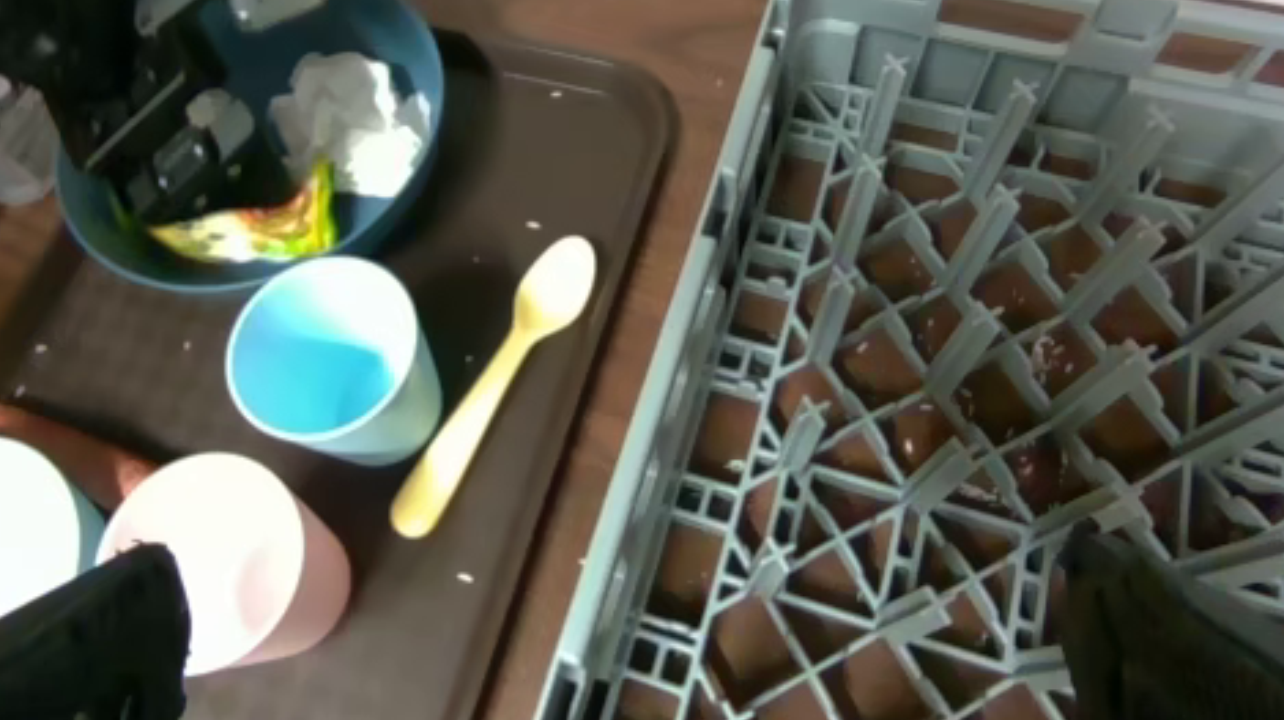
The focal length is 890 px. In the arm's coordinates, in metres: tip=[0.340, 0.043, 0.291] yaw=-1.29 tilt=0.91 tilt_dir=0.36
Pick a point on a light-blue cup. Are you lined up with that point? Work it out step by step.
Light-blue cup: pixel (329, 368)
Spot straight below the gripper: (674, 716)
Gap right in the image ~ -0.148 m
Gap up in the image ~ 0.136 m
Image right, in the arm's axes = (cos(yaw), sin(yaw)) = (cos(-1.29), sin(-1.29)) = (0.277, -0.961)
Image up, in the arm's axes = (-sin(yaw), cos(yaw)) = (0.961, 0.277)
Move = gap right * image right + gap up * image up = -0.148 * (0.277, -0.961) + 0.136 * (0.961, 0.277) = (0.090, 0.180) m
Goal = tip + move = (0.340, 0.043) + (0.090, 0.180) = (0.430, 0.223) m
Distance to move = sqrt(0.090**2 + 0.180**2) = 0.201 m
Lined up (within 0.02 m)? 0.201 >= 0.02, so no
